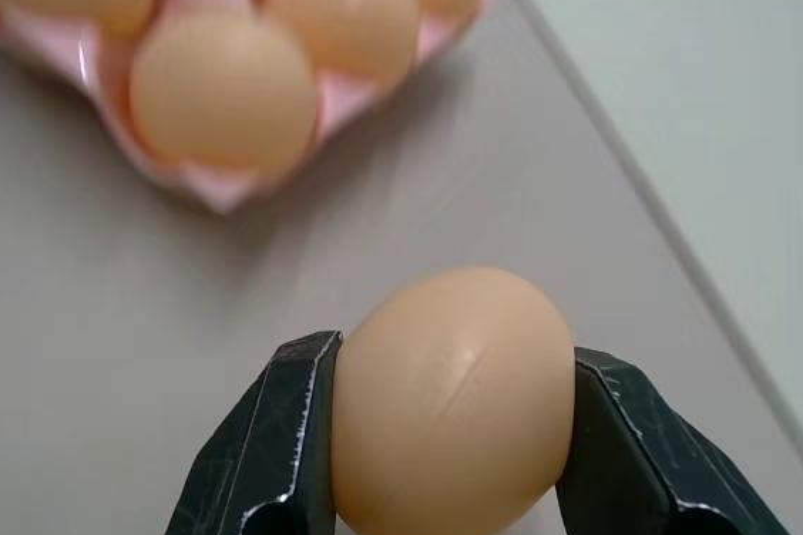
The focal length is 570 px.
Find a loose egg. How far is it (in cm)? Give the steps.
Position in the image: (453, 406)
Endpoints: (332, 410), (573, 410)
Span in the image = 573 - 332 = 241 px
Physical span ≈ 3.5 cm
Depth = focal length × physical span / span in the image = 570 × 3.5 / 241 = 8.3 cm
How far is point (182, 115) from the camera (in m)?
0.12
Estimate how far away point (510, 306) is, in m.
0.09
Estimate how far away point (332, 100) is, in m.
0.14
